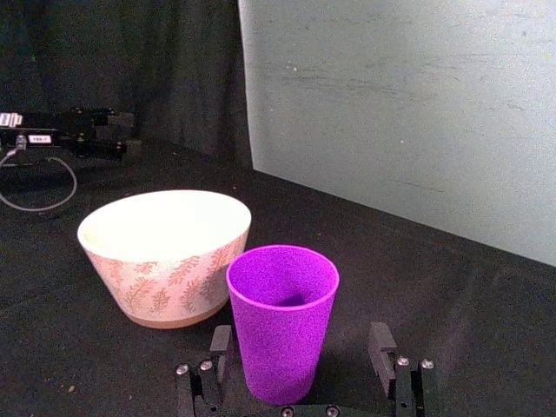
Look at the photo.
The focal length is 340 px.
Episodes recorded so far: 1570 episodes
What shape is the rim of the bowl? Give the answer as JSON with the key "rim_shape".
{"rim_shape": "round"}
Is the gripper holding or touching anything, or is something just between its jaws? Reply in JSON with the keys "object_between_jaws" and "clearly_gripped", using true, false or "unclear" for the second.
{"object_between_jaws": "purple cup", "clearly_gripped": "unclear"}
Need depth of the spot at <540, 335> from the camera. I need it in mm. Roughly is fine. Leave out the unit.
273
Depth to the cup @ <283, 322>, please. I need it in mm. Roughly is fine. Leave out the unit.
173
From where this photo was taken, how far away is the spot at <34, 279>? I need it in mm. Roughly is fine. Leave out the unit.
323
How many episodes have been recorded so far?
So far, 1570 episodes have been recorded.
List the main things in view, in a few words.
Cup, bowl, gripper jaws, robot arm, cable, grey panel, black cloth
